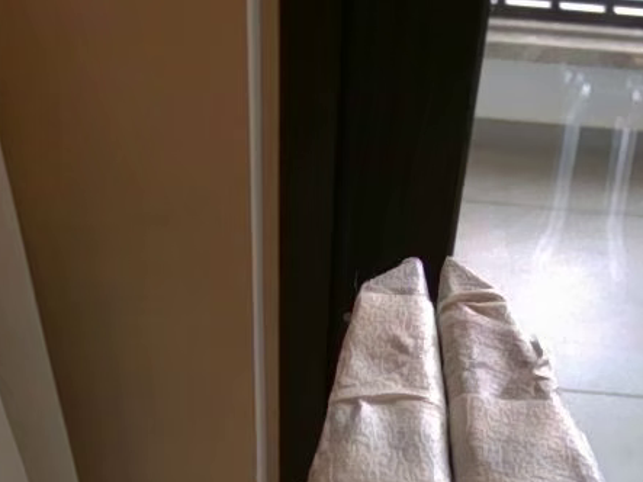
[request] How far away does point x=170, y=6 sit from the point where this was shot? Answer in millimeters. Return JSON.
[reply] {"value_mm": 462}
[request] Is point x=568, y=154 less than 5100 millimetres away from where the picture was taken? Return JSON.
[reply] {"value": true}
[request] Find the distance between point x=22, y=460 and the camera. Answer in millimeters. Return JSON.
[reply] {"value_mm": 524}
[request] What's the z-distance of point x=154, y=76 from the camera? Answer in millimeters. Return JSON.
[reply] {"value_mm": 483}
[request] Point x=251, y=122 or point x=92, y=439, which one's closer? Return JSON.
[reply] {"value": "point x=251, y=122"}
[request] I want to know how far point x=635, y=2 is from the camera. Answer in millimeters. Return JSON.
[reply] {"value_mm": 2295}
